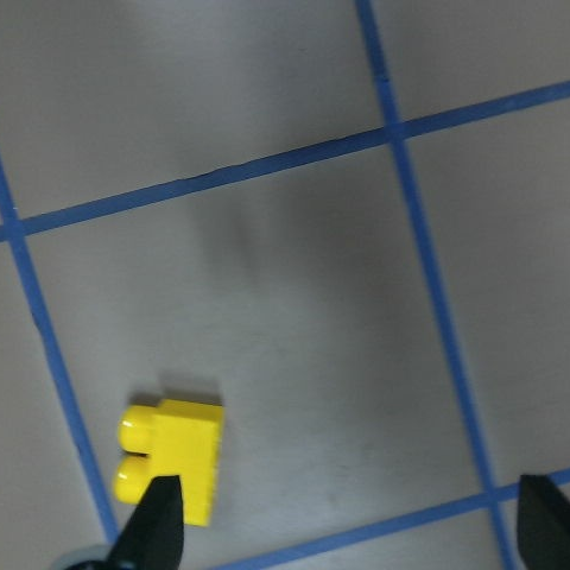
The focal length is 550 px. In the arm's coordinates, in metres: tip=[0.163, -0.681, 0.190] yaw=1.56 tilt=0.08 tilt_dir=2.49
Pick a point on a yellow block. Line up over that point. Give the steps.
Yellow block: at (173, 434)
Where the gripper would land: (319, 365)
Gap right in the picture ≈ -0.085 m
Gap up in the picture ≈ -0.031 m
Picture right, in the arm's axes = (cos(yaw), sin(yaw)) = (cos(1.56), sin(1.56)) = (0.011, 1.000)
Picture up, in the arm's axes = (-sin(yaw), cos(yaw)) = (-1.000, 0.011)
Move = gap right × picture right + gap up × picture up = -0.085 × (0.011, 1.000) + (-0.031) × (-1.000, 0.011) = (0.030, -0.085) m
Goal = tip + move = (0.163, -0.681) + (0.030, -0.085) = (0.193, -0.766) m
Length of the move = √(0.030² + (-0.085)²) = 0.090 m
Already lined up (within 0.02 m)? 0.090 ≥ 0.02, so no
